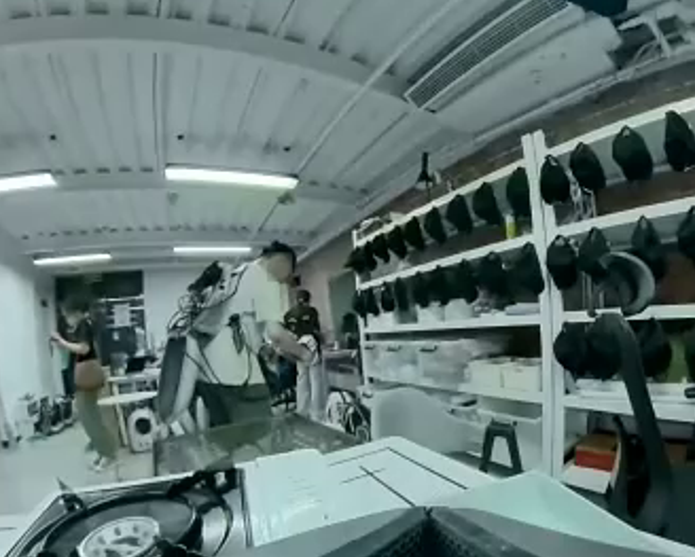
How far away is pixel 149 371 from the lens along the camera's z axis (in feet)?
11.891

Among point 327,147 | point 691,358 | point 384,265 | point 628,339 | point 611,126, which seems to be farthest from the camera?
point 327,147

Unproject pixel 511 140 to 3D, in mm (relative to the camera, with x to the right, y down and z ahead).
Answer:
(1345, -1256, 2523)

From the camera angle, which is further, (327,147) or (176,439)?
(327,147)

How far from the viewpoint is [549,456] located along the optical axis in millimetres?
1314

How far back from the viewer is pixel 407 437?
3.304ft

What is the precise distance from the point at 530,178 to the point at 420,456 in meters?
1.654

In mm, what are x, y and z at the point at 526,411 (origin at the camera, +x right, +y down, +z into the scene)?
(1098, 805, 1646)

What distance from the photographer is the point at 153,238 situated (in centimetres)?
515.5

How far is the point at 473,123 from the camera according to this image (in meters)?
2.565

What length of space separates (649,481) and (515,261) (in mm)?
1300

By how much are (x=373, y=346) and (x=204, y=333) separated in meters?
1.779

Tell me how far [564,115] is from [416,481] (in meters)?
2.780

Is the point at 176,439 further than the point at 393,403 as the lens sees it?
Yes

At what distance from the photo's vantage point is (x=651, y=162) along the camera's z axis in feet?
3.326

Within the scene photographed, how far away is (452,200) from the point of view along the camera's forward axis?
2120mm

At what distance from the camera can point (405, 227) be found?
2.591 metres
